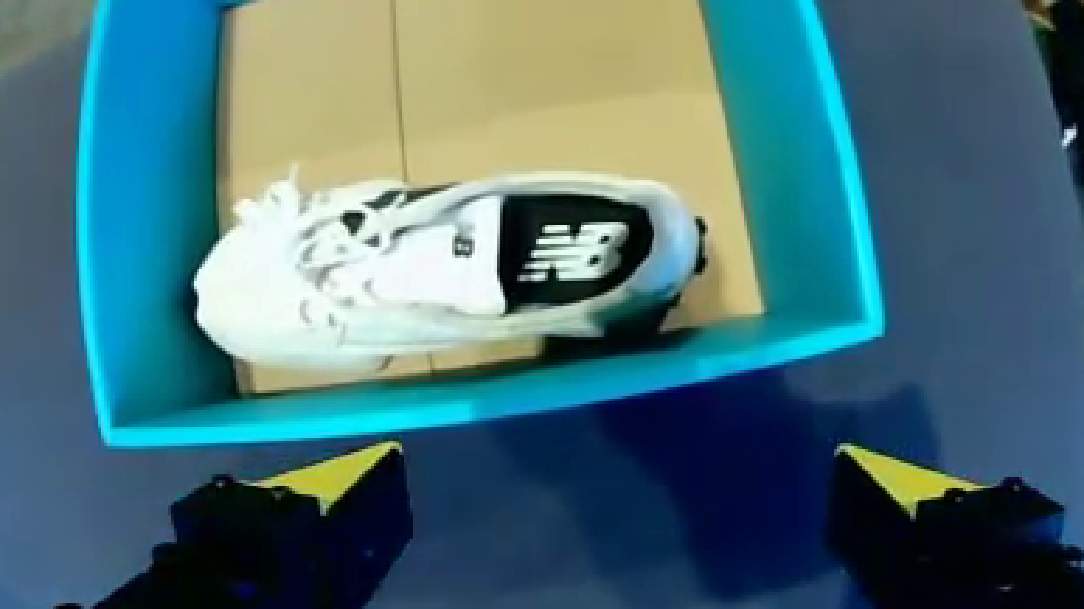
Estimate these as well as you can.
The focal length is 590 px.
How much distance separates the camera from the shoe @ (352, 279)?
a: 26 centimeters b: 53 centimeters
a
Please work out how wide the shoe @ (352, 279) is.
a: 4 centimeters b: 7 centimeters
b
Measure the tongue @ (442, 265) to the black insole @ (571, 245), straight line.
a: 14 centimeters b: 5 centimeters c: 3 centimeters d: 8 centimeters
d
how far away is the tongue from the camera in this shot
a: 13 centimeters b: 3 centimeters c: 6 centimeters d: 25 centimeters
d
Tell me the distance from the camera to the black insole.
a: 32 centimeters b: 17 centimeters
a
